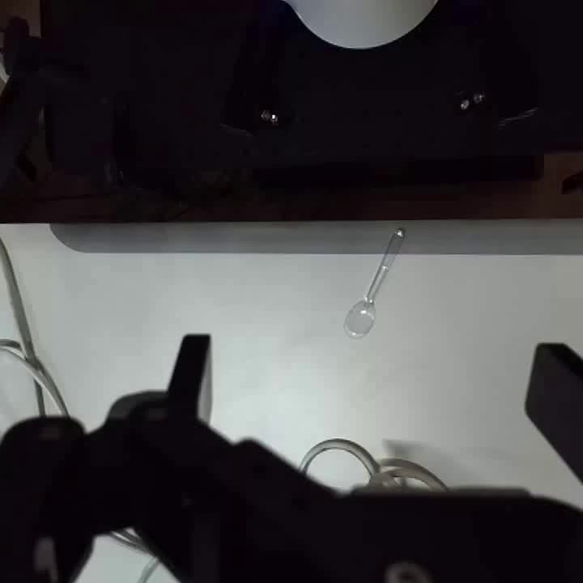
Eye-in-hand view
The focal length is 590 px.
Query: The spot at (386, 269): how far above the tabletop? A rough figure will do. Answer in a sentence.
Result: Its height is 0 cm.
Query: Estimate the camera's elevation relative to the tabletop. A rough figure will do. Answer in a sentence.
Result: The camera is at 61 cm.
